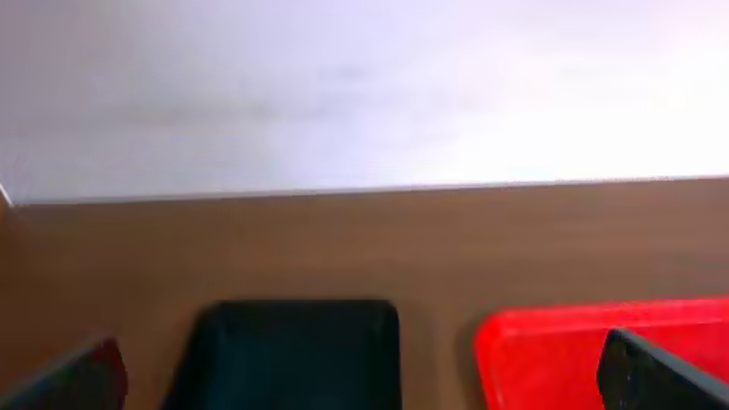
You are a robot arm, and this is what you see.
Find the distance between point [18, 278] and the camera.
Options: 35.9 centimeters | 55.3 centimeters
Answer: 55.3 centimeters
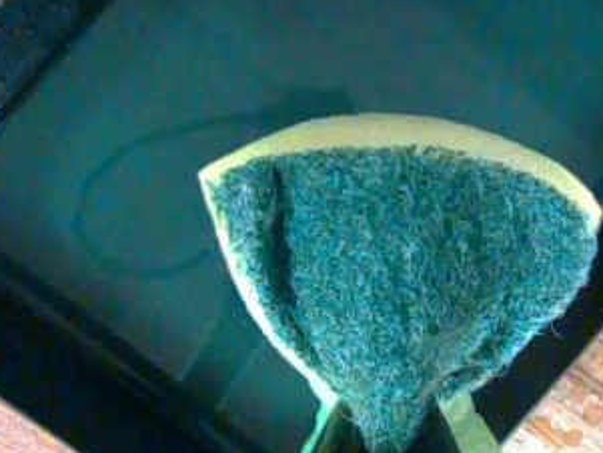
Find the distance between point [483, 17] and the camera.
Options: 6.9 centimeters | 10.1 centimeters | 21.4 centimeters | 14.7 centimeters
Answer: 21.4 centimeters
